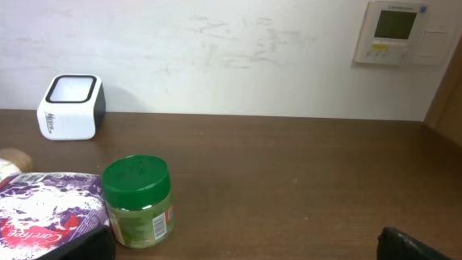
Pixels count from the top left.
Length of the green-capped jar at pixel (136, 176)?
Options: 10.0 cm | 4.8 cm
10.0 cm
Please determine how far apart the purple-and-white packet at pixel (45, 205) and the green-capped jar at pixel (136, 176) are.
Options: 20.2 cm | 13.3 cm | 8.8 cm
8.8 cm
